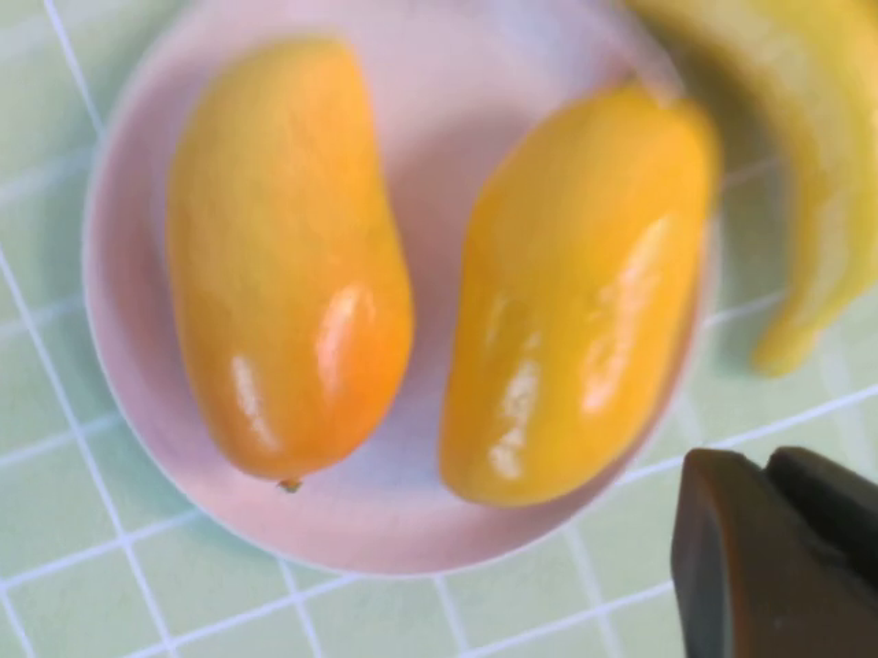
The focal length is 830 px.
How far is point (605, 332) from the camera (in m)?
0.211
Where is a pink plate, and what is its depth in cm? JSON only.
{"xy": [464, 74], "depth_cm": 26.2}
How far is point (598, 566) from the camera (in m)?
0.283
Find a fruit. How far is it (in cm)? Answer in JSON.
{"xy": [288, 267], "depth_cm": 21.4}
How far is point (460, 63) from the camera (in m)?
0.262
